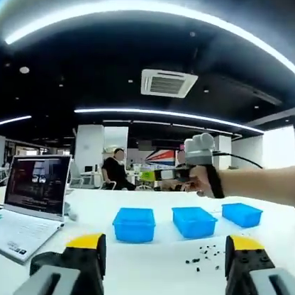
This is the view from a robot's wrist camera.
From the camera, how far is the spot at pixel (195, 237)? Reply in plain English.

The range from the camera to the spot at pixel (195, 237) is 0.37 metres.

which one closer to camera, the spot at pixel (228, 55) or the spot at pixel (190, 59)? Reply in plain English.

Of the spot at pixel (228, 55) and the spot at pixel (190, 59), the one in front from the camera's view is the spot at pixel (228, 55).

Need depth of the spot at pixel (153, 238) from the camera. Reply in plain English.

The spot at pixel (153, 238) lies at roughly 0.37 metres from the camera.

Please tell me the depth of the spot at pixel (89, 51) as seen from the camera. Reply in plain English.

The distance between the lens and the spot at pixel (89, 51) is 1.85 metres.

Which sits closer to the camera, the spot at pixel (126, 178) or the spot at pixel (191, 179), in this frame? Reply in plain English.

Comparing the spot at pixel (126, 178) and the spot at pixel (191, 179), the smaller distance from the camera belongs to the spot at pixel (191, 179).

